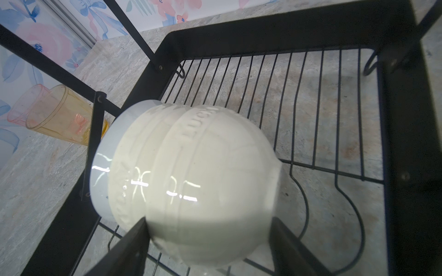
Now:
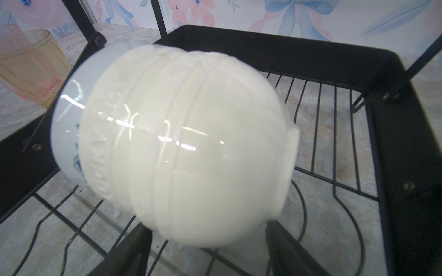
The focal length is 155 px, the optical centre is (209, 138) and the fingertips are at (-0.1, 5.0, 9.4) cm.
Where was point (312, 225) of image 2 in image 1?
[318, 210]
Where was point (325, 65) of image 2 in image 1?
[325, 31]
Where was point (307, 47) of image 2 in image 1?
[300, 18]
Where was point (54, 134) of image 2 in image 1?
[93, 197]
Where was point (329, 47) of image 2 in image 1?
[324, 12]
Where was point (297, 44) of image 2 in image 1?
[287, 18]
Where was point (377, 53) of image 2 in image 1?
[384, 4]
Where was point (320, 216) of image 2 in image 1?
[327, 200]
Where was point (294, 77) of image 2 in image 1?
[292, 52]
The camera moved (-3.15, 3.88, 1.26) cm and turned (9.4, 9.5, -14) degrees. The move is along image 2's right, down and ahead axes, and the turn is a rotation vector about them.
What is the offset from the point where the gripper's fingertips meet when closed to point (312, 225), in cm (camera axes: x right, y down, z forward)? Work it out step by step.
In image 1: (318, 210)
Lens distortion: small
With the camera's turn undone = (318, 210) rotated by (-9.4, -9.5, 14) degrees = (269, 258)
Disparity in x = 269 - 312 = -43 px
Pixels from centre = 269 - 209 = 60 px
Depth = (focal length · move right - pixels from centre · move ahead) / disparity = (155 · (-3.15) - 60 · 1.26) / (-43) = (-488.25 - 75.6) / (-43) = -563.85 / (-43) = 13.1 cm
Right of the camera ≈ 8.8 cm
Down from the camera ≈ 6.9 cm
Offset = (right, down, depth) - fingertips = (8.8, 6.9, 13.1) - (-0.1, 5.0, 9.4) = (8.9, 1.9, 3.7) cm
Between the fingers? no
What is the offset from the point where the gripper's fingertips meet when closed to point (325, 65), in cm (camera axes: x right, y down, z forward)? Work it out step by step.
In image 1: (325, 31)
Lens distortion: small
With the camera's turn undone = (325, 31) rotated by (-9.4, -9.5, 14) degrees = (298, 96)
Disparity in y = 96 - 65 = 31 px
Pixels from centre = 96 - 138 = -42 px
Depth = (focal length · move down - pixels from centre · move ahead) / disparity = (155 · 3.88 - (-42) · 1.26) / 31 = (601.4 - (-52.92)) / 31 = 654.32 / 31 = 21.1 cm
Right of the camera ≈ 16.0 cm
Down from the camera ≈ -9.3 cm
Offset = (right, down, depth) - fingertips = (16.0, -9.3, 21.1) - (-0.1, 5.0, 9.4) = (16.1, -14.3, 11.7) cm
Between the fingers? no
